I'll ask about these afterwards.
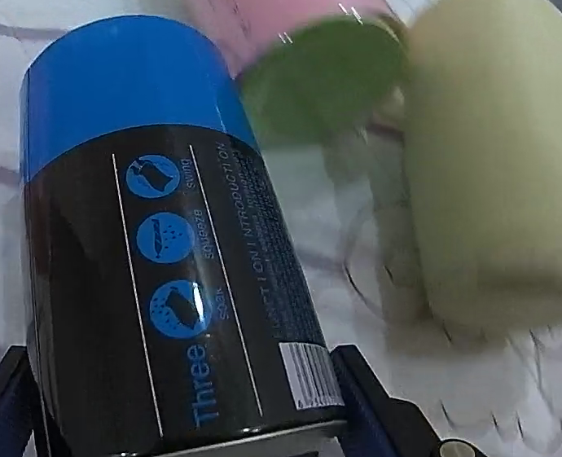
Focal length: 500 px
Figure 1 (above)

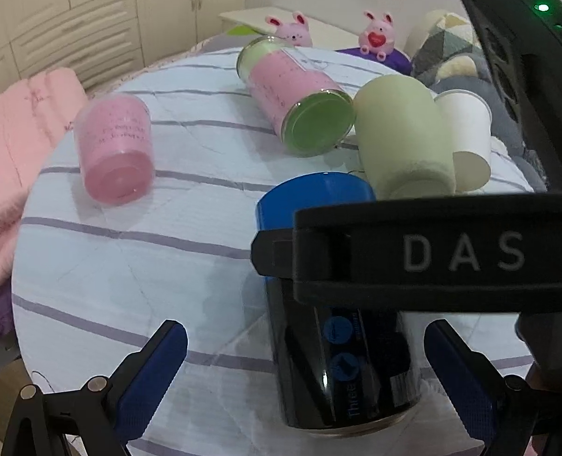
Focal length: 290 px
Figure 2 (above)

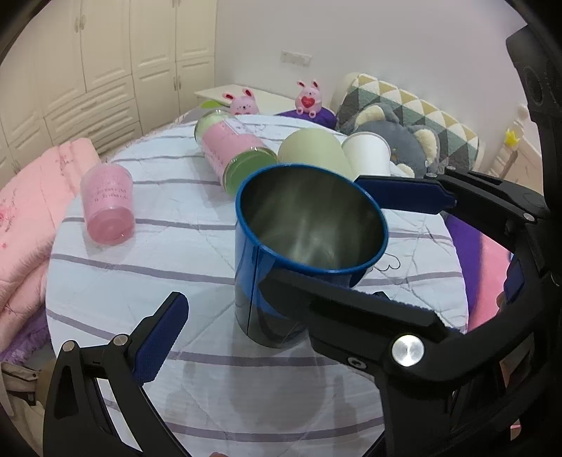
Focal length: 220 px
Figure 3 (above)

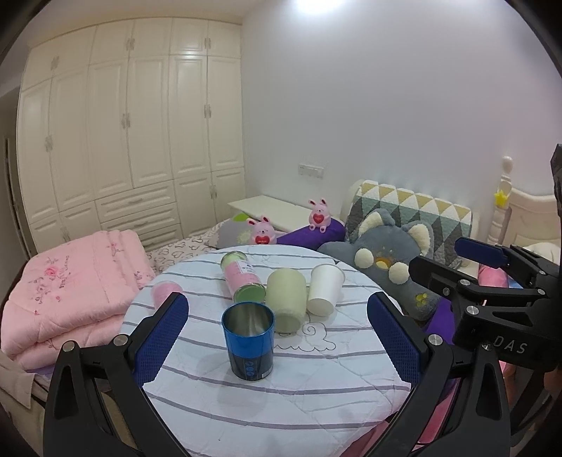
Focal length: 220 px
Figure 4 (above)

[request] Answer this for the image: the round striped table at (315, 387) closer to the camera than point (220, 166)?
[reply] Yes.
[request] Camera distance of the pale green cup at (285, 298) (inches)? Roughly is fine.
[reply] About 14 inches.
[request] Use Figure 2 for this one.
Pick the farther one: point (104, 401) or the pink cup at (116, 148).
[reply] The pink cup at (116, 148).
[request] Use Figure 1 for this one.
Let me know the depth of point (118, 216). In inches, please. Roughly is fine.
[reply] About 3 inches.
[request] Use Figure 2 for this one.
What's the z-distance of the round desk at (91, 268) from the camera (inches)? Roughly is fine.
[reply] About 6 inches.
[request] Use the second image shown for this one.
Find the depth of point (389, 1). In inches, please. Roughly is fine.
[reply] About 36 inches.
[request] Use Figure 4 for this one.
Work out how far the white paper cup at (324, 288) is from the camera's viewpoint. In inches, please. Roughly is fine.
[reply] About 15 inches.
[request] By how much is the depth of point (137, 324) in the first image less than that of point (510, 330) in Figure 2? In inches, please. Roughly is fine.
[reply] 3 inches.
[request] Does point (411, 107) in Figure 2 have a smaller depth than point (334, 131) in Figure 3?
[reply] Yes.
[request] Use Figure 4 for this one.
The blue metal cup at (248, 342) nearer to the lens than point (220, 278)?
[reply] Yes.
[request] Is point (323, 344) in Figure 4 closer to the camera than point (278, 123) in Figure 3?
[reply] Yes.
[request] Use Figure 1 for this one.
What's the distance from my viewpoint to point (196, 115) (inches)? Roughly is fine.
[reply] About 4 inches.
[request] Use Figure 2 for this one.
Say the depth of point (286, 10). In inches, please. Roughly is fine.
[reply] About 54 inches.
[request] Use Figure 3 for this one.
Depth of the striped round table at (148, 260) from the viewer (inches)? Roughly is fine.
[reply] About 7 inches.
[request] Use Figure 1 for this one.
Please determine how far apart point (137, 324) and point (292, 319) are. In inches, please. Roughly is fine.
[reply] About 1 inch.
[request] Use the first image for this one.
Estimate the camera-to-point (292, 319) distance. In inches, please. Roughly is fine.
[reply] About 4 inches.
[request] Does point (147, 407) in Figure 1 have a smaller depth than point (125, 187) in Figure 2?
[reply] Yes.
